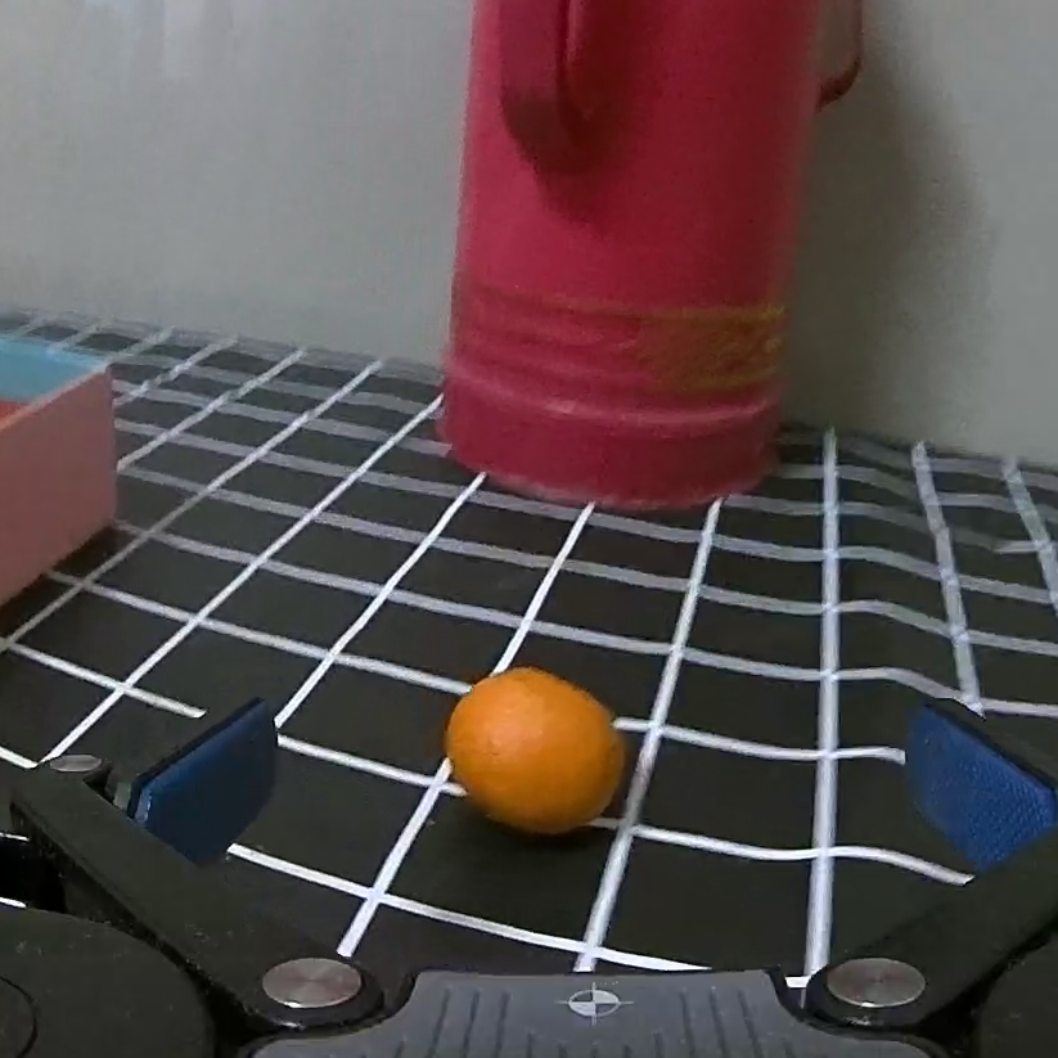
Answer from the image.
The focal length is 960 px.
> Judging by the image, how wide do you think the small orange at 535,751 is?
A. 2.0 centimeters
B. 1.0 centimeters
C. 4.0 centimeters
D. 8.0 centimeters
C. 4.0 centimeters
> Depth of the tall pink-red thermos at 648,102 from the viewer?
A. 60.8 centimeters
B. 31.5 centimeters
B. 31.5 centimeters
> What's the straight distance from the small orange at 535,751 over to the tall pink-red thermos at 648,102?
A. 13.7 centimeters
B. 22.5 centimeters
B. 22.5 centimeters
